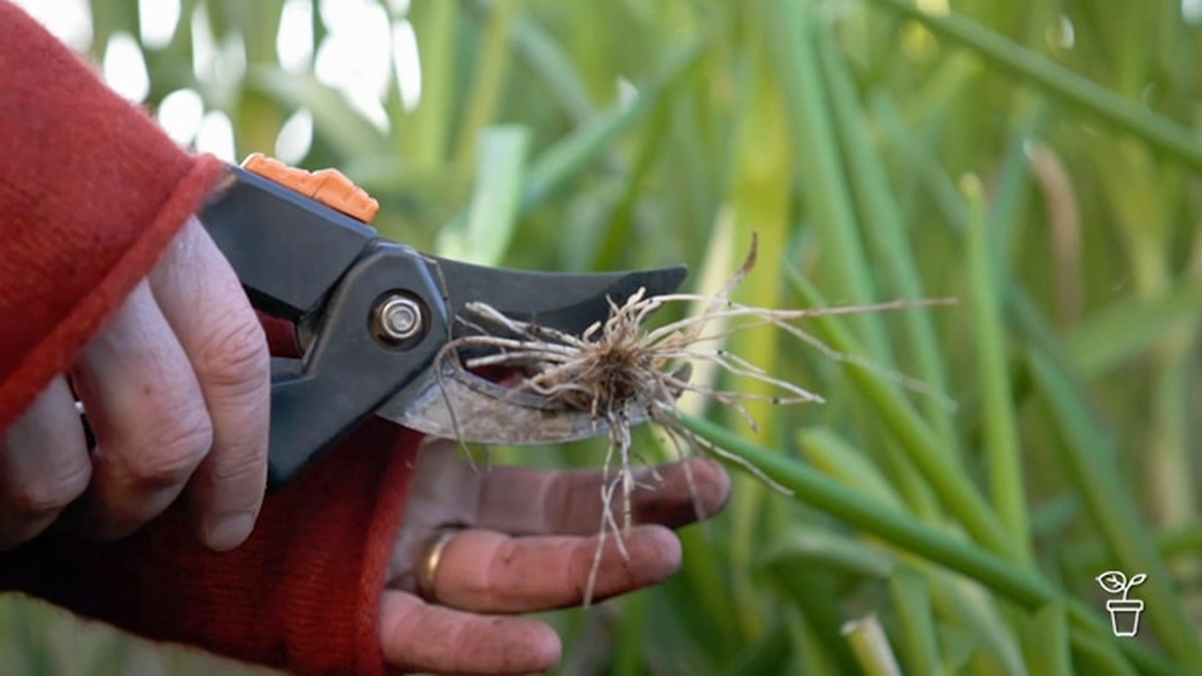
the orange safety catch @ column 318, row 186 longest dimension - 3.5 centimeters.
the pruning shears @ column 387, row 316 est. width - 6.8 centimeters.
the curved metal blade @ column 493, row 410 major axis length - 7.8 centimeters.
